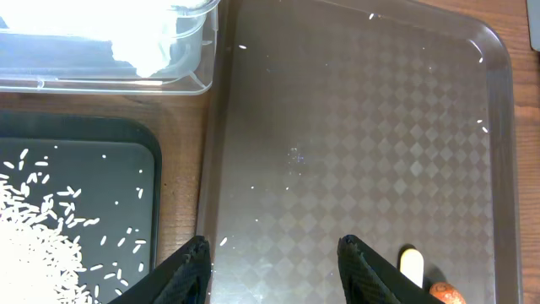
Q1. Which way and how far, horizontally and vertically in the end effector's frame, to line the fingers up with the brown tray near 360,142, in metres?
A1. right: 0.080 metres; down: 0.028 metres

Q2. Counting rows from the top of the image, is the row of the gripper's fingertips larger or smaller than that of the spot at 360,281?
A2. smaller

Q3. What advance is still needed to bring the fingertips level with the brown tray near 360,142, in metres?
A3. approximately 0.155 metres

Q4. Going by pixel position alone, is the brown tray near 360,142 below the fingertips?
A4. no

